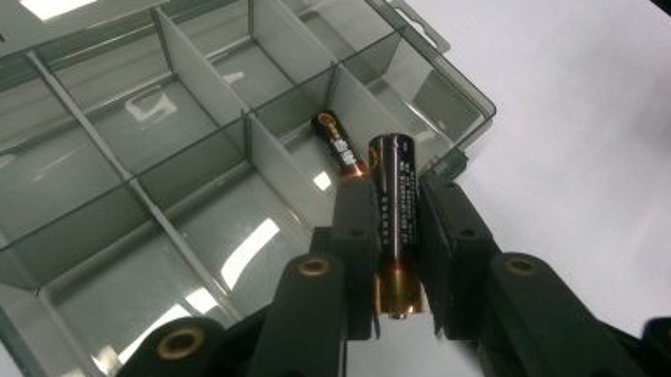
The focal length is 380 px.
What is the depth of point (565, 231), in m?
0.218
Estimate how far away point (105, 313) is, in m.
0.144
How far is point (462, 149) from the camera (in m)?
0.175
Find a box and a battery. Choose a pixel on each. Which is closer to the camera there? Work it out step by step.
Box: at (163, 171), depth ~ 13.7 cm
Battery: at (392, 145), depth ~ 9.3 cm
Compare the depths: 9.3 < 13.7
Closer: battery
